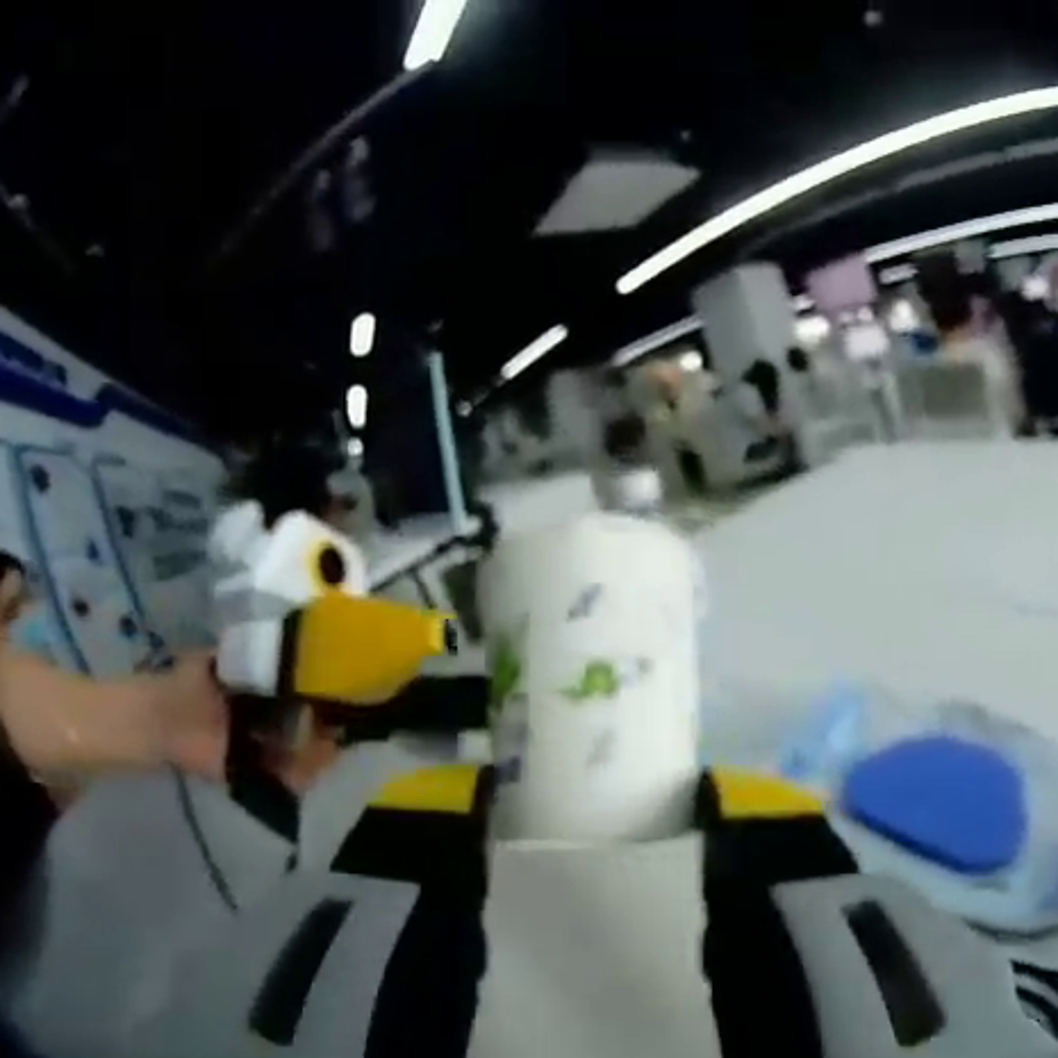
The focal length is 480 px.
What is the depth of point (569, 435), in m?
5.070
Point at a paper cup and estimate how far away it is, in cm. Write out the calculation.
Location: (590, 601)
Edge pixels: (492, 678), (697, 678)
Apparent size = 697 - 492 = 205 px
Physical size: about 5.0 cm
Distance from the camera = focal length * physical size / apparent size = 480 * 5.0 / 205 = 11.7 cm
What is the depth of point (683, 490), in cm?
441.8
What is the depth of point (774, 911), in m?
0.054
